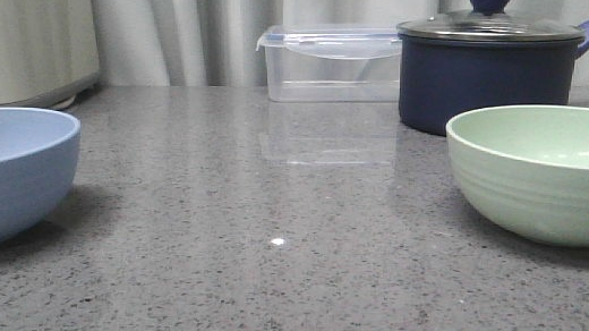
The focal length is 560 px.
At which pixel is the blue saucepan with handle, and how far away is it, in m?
(472, 58), 0.473 m
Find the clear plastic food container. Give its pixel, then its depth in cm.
(341, 64), 81.7 cm
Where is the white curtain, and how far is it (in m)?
(163, 23), 0.789 m
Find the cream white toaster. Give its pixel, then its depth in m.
(28, 28), 0.522 m
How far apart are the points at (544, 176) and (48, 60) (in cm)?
49.8
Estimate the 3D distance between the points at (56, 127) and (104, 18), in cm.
42.5
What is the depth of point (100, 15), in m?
0.708
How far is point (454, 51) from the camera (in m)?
0.475
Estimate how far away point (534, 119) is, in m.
0.370
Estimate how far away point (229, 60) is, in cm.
78.1
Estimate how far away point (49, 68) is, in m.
0.559
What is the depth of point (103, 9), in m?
0.707
